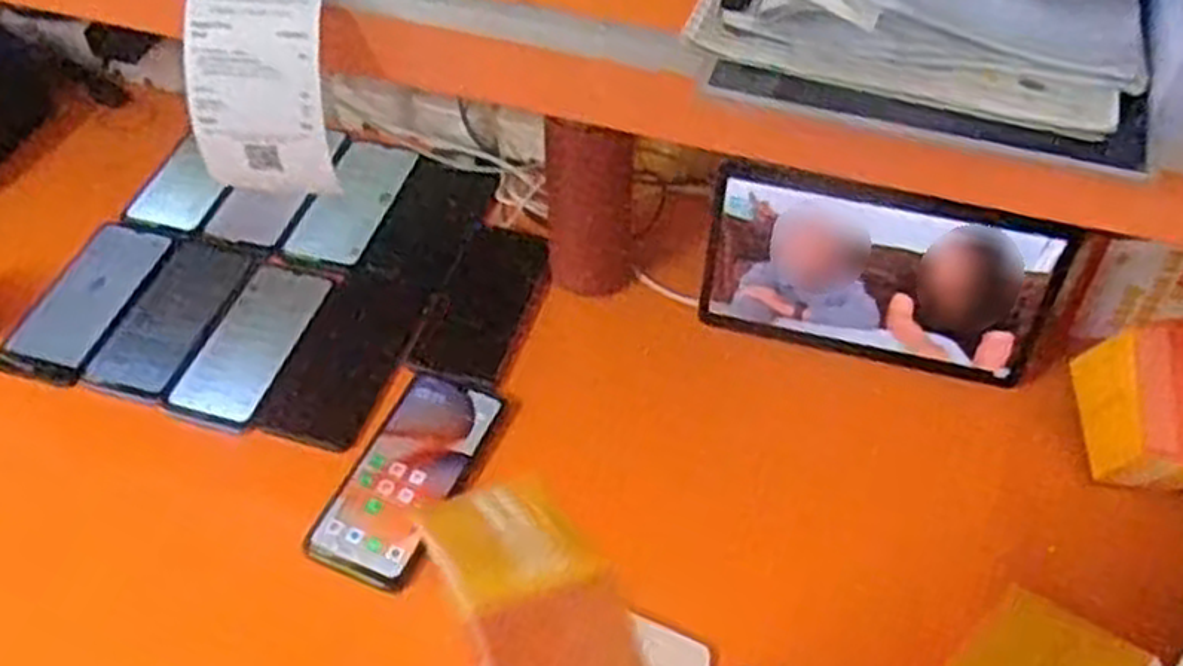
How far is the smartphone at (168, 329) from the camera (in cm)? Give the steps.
Edges: (223, 246), (115, 390)
Real size across the view ~ 14.7 cm
Size in pixels = sqrt((223 - 115)**2 + (390 - 246)**2) = 180 px
Focal length ~ 1080 px
Depth = focal length * real size / size in pixels = 1080 * 14.7 / 180 = 88.2 cm
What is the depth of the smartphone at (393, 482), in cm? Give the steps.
Edges: (462, 381), (347, 575)
Real size across the view ~ 16.5 cm
Size in pixels = sqrt((462 - 347)**2 + (575 - 381)**2) = 226 px
Depth = focal length * real size / size in pixels = 1080 * 16.5 / 226 = 78.8 cm
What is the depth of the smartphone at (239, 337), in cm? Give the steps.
Edges: (294, 271), (202, 419)
Real size across the view ~ 14.1 cm
Size in pixels = sqrt((294 - 202)**2 + (419 - 271)**2) = 174 px
Depth = focal length * real size / size in pixels = 1080 * 14.1 / 174 = 87.5 cm
